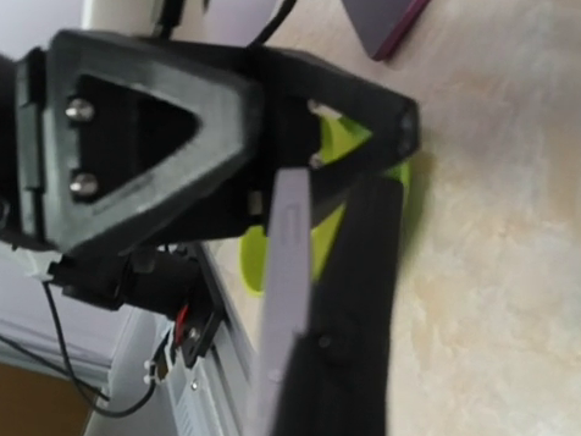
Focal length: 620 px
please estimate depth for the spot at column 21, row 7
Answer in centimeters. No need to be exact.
The camera sees the spot at column 21, row 7 at a depth of 69 cm.
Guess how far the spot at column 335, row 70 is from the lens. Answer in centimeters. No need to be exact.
The camera sees the spot at column 335, row 70 at a depth of 19 cm.
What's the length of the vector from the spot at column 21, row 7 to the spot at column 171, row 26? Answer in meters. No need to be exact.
Taking depth into account, the spot at column 21, row 7 and the spot at column 171, row 26 are 0.58 m apart.
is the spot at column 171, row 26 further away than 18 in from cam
no
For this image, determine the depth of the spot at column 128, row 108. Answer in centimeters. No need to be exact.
Relative to the camera, the spot at column 128, row 108 sits at a depth of 18 cm.
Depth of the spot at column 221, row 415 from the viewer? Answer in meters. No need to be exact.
The camera is separated from the spot at column 221, row 415 by 0.47 m.
